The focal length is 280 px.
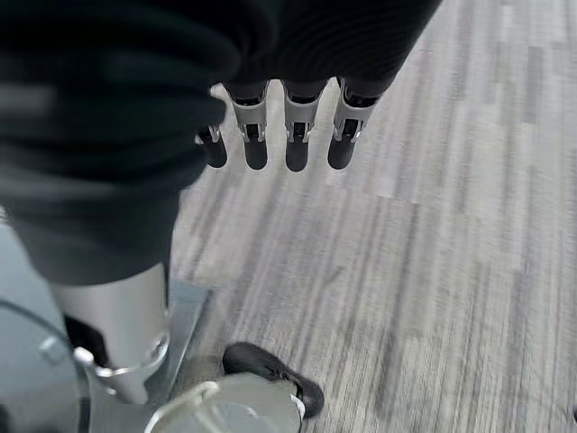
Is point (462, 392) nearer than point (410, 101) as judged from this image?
Yes

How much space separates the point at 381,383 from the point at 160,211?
0.520 meters

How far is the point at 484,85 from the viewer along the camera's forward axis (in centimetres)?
59.4

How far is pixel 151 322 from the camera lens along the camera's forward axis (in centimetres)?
7.9

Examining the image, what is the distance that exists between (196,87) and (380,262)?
20.43 inches

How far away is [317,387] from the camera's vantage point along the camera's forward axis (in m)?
0.466

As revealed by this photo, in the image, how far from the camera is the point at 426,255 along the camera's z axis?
1.684 feet

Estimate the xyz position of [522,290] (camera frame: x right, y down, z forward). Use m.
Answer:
(0.416, 0.103, 0.473)

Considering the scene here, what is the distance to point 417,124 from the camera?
1.948 feet

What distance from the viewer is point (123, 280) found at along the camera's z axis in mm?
65

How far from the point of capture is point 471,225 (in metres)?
0.517

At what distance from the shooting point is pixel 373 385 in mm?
467

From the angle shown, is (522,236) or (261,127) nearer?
(261,127)

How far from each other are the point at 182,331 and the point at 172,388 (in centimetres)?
9.6

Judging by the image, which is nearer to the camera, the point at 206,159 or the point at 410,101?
the point at 206,159

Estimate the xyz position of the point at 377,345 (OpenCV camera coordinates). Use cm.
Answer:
(17.5, 19.8, 48.3)

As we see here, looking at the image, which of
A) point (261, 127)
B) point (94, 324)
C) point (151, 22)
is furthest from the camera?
point (261, 127)

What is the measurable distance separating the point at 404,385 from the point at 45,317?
50.2 centimetres

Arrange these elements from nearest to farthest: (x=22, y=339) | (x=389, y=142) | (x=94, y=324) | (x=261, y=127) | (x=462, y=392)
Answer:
(x=94, y=324), (x=261, y=127), (x=22, y=339), (x=462, y=392), (x=389, y=142)

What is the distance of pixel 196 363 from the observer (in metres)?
0.512

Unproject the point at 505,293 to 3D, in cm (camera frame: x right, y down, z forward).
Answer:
(38.8, 10.9, 47.5)

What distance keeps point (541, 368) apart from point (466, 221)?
25.6 centimetres

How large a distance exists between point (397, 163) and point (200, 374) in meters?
0.550
